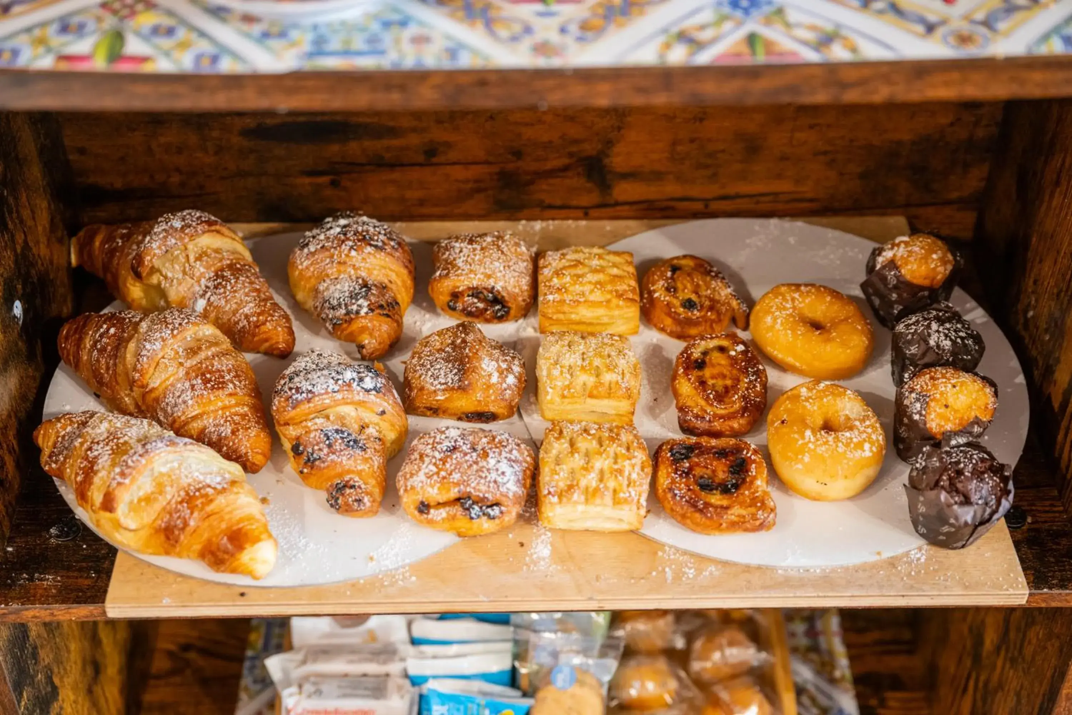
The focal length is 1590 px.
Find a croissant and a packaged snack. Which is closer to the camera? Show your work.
Croissant: pixel (158, 491), depth: about 93.9 cm
Packaged snack: pixel (348, 629), depth: about 120.5 cm
Depths: 93.9 < 120.5
Answer: croissant
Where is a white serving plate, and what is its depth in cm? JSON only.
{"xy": [754, 279], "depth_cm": 113.5}
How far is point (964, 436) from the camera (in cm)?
99.1
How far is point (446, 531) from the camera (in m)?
0.976
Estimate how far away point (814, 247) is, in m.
1.162
